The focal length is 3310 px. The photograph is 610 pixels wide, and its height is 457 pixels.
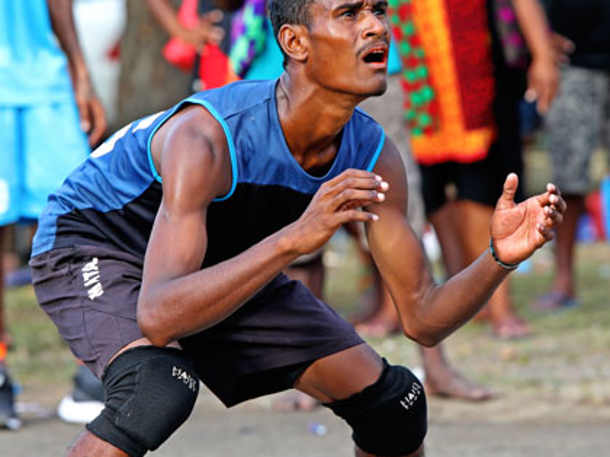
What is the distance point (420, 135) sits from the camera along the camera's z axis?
48.3 ft

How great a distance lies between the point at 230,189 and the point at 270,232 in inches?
16.7

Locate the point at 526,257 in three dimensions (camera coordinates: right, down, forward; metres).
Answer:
(0.48, 0.06, 7.14)

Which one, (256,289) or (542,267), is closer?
(256,289)

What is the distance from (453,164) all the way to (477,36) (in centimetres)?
74

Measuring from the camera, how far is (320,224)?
6.49m

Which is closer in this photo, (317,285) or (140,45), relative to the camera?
(317,285)

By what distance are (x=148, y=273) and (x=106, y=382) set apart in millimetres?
391

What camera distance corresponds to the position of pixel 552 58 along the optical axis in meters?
14.7

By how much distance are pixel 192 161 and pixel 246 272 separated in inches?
17.7

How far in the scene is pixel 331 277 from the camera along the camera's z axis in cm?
2135

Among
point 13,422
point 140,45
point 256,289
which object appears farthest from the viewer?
point 140,45

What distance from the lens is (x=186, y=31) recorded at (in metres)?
14.7

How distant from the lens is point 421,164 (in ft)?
48.7

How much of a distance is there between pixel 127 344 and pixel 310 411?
604 cm

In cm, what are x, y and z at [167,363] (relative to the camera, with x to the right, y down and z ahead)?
(-29, 29, 708)

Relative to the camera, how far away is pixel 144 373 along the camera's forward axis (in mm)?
6999

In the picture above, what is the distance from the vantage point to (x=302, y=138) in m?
7.54

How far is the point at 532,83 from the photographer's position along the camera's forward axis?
14623mm

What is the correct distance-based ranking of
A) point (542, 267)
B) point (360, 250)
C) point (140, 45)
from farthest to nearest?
point (140, 45)
point (542, 267)
point (360, 250)

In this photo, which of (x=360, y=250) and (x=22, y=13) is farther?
(x=360, y=250)

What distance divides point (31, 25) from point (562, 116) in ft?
15.4

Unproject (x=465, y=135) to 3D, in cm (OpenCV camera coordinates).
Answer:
(71, -41, 1460)
